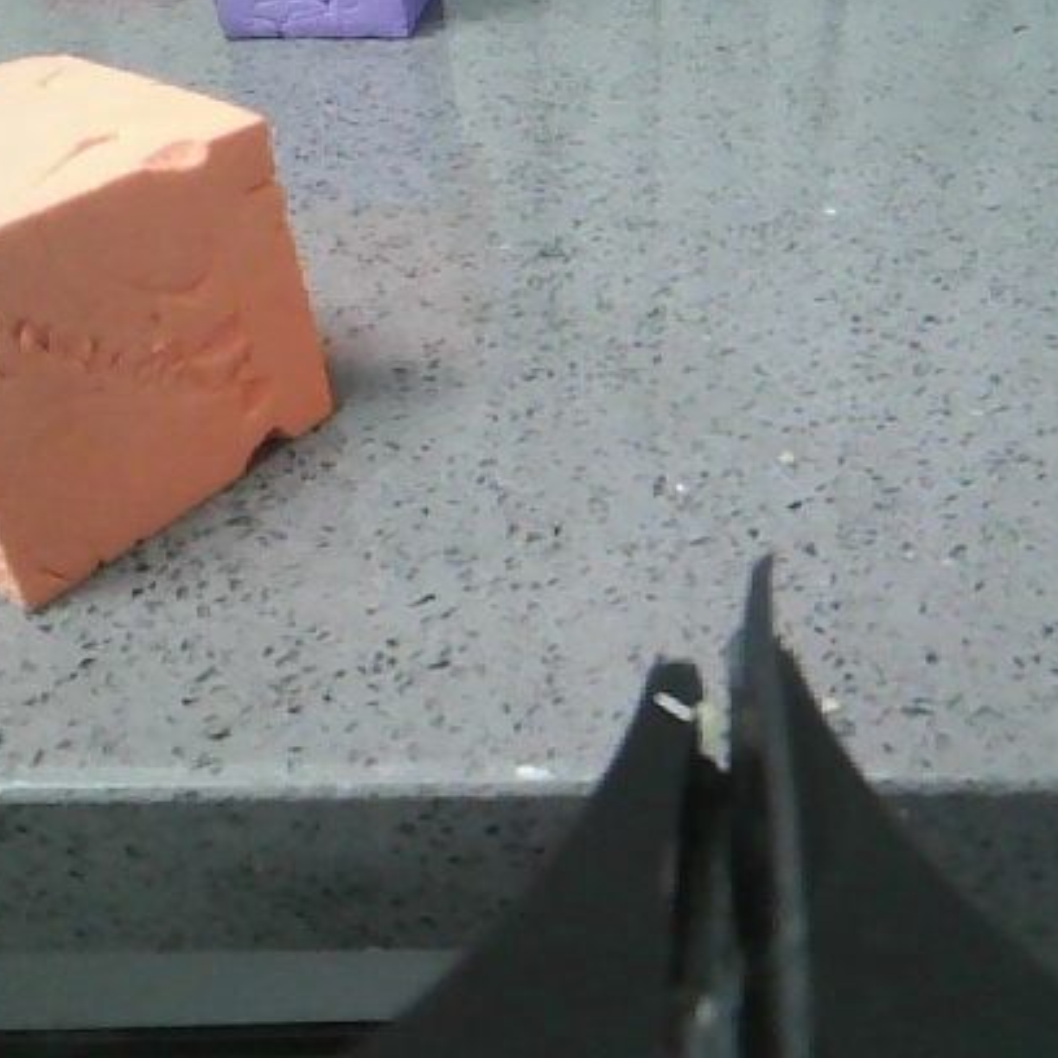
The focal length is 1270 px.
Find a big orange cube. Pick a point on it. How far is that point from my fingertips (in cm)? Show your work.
Where the fingertips would meet: pixel (734, 756), depth ≈ 11.7 cm
Big orange cube: pixel (92, 307), depth ≈ 18.9 cm
Ahead = object depth - fingertip depth = 18.9 - 11.7 = 7.2 cm
Right of the fingertips ≈ -9.3 cm
Down from the fingertips ≈ -4.6 cm
Straight-line distance = √(ahead² + right² + down²) = √(7.2² + (-9.3)² + (-4.6)²) = 12.6 cm
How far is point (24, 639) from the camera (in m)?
0.194
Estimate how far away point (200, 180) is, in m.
0.198
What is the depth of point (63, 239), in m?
0.183
